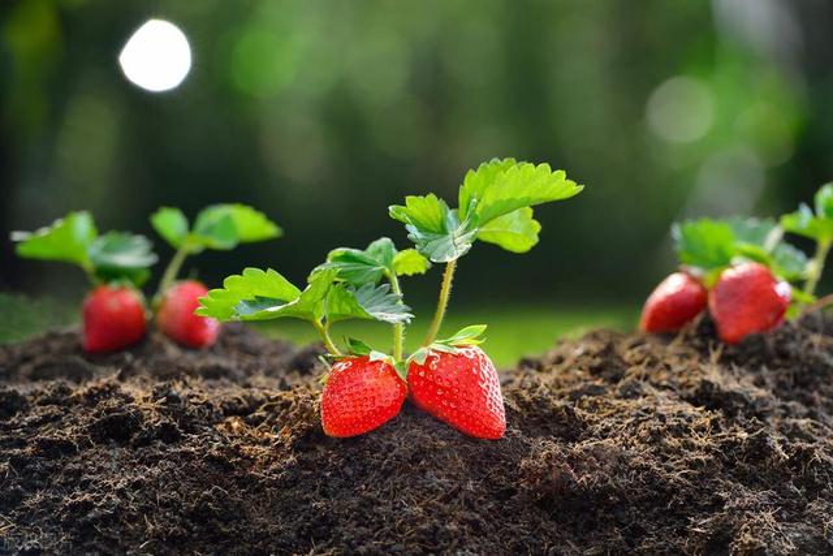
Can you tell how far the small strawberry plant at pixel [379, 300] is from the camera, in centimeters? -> About 54.8 centimeters.
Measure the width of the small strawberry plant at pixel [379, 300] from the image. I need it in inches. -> Close to 4.5 inches.
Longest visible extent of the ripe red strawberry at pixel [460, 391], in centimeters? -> That's around 4.0 centimeters.
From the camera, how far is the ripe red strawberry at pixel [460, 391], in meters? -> 0.546 meters or so.
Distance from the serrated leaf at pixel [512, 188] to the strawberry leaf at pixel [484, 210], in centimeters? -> About 1.3 centimeters, straight-line.
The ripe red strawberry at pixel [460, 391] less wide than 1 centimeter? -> no
